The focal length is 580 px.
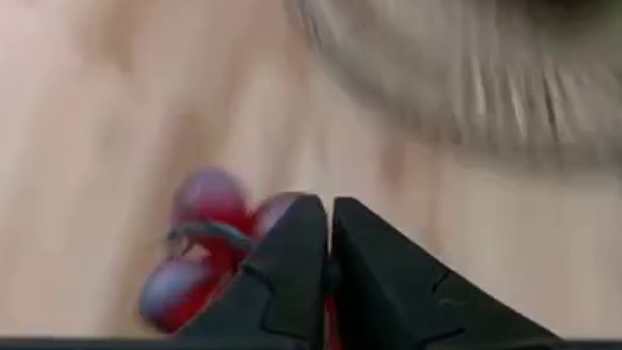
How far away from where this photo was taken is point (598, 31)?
1.518 feet

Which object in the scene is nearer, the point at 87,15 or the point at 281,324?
the point at 281,324

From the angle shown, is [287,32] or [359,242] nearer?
[359,242]

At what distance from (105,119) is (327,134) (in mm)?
153

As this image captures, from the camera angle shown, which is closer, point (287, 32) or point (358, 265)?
point (358, 265)

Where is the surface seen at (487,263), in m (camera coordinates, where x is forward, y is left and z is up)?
(0.376, -0.111, -0.056)

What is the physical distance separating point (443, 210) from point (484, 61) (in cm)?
13.0

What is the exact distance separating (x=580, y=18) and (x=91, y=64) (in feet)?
1.26

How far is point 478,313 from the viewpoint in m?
0.07

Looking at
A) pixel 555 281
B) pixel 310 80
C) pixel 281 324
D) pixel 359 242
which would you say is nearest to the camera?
pixel 281 324

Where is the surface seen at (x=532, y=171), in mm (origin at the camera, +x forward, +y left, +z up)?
(404, -152, 3)

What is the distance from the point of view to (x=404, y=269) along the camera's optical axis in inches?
3.02

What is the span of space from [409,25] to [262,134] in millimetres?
150

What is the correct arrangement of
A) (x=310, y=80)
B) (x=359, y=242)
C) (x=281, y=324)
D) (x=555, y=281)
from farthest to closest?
(x=310, y=80) → (x=555, y=281) → (x=359, y=242) → (x=281, y=324)

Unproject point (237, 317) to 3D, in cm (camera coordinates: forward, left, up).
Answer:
(6.4, 0.8, -1.5)

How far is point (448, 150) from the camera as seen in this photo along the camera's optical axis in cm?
40.6

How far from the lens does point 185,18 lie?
16.82 inches

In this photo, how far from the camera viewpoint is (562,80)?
439mm

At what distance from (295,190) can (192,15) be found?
16.3 centimetres

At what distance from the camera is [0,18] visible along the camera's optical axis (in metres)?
0.41

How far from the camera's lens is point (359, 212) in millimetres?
97

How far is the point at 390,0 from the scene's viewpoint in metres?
0.45

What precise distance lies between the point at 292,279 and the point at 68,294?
305 millimetres
